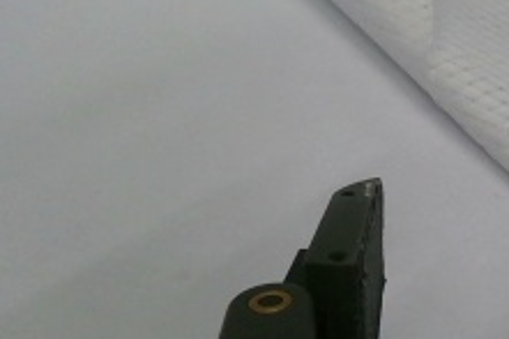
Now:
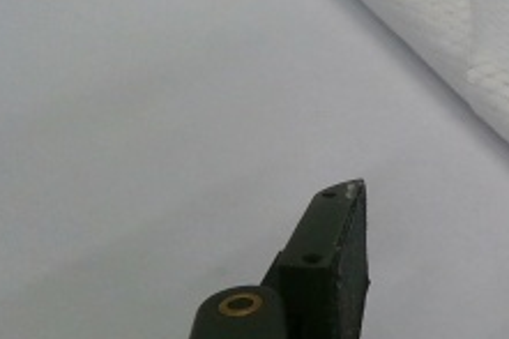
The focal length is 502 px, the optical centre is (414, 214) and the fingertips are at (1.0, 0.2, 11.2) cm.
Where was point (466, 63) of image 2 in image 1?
[426, 63]
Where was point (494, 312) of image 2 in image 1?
[475, 310]
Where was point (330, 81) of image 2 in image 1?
[310, 82]
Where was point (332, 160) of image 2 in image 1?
[323, 160]
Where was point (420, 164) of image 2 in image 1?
[399, 163]
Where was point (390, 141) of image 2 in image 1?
[371, 140]
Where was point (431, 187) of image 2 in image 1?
[411, 186]
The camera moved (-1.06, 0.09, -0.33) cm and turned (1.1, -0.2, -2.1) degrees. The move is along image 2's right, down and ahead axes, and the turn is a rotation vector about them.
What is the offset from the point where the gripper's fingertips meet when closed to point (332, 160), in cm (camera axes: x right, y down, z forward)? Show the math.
Same point in image 1: (323, 160)
Lens distortion: small
Without the rotation = (323, 160) rotated by (-1.1, 0.2, 2.1) degrees = (327, 167)
Disparity in y = 167 - 160 = 7 px, too small to triangulate
Depth ~ 18.0 cm
Right of the camera = (x - centre x) * depth / focal length = (332 - 414) * 18.0 / 502 = -2.9 cm
Down from the camera = (y - centre y) * depth / focal length = (160 - 214) * 18.0 / 502 = -1.9 cm
Offset = (right, down, depth) - fingertips = (-2.9, -1.9, 18.0) - (1.0, 0.2, 11.2) = (-3.9, -2.1, 6.8) cm
Would the fingertips close on that exact spot? no
